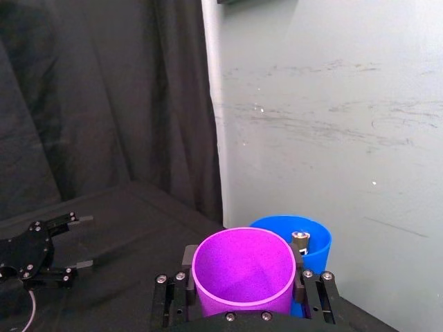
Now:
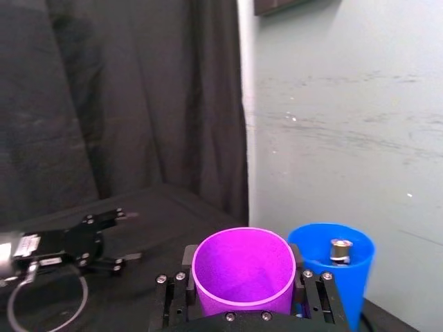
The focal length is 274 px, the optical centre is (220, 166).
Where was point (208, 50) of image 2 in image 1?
[171, 41]
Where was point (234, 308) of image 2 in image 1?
on the gripper
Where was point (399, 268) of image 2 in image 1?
[366, 254]
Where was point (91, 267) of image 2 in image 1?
[36, 279]
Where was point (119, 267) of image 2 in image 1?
[67, 277]
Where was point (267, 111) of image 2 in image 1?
[235, 102]
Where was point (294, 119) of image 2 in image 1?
[262, 110]
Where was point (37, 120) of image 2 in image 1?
out of view
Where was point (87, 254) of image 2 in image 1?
[31, 266]
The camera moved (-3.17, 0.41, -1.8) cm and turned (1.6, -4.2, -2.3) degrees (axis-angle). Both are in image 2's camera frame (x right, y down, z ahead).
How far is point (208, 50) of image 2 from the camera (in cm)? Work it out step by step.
Same point in image 1: (171, 41)
Lens distortion: small
Without the rotation = (171, 41) rotated by (-1.6, 4.2, 2.3) degrees = (197, 50)
Parallax in x = 197 − 208 = -11 px
Pixels from centre = 197 − 220 = -23 px
Depth = (focal length × move right − pixels from centre × move ahead) ÷ parallax = (274 × (-3.17) − (-23) × (-1.8)) ÷ (-11) = (-868.58 − 41.4) ÷ (-11) = -909.98 ÷ (-11) = 82.7 cm
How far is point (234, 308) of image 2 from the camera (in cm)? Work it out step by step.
Same point in image 1: it moves with the camera, so can't triangulate
Depth ≈ 11.7 cm
